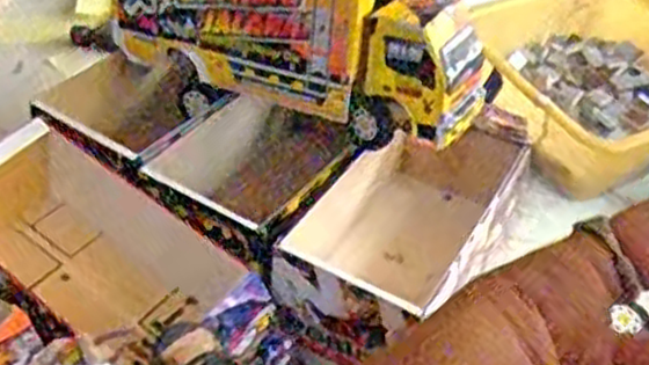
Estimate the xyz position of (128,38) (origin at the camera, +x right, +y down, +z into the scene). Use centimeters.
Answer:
(-18.8, -13.8, 81.6)

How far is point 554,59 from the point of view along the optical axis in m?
1.03

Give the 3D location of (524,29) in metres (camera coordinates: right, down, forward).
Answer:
(0.242, -0.186, 1.025)

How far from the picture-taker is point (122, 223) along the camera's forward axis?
0.79 metres

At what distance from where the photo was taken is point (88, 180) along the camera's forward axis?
0.77 meters

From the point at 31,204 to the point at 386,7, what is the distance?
0.35 metres

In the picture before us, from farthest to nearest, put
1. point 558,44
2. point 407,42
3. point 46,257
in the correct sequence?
point 558,44 > point 46,257 > point 407,42

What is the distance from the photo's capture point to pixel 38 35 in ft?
3.78

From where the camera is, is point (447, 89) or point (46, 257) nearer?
point (447, 89)

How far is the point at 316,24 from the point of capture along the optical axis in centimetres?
70.1

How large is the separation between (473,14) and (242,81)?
352 mm

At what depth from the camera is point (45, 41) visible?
114.5cm

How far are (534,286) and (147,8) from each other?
0.64 m

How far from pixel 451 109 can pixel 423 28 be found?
0.08 meters

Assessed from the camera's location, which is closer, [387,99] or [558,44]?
[387,99]

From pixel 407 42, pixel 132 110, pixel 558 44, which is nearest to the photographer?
pixel 407 42

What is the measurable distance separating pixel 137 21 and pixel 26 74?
40.8cm

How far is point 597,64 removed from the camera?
3.315 ft

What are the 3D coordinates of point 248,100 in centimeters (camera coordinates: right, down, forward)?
(-6.9, -7.5, 77.5)

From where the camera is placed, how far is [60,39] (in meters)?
1.14

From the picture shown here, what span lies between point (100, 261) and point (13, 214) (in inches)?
3.60

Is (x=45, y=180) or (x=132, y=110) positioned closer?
(x=45, y=180)

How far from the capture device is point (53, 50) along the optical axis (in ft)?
3.74
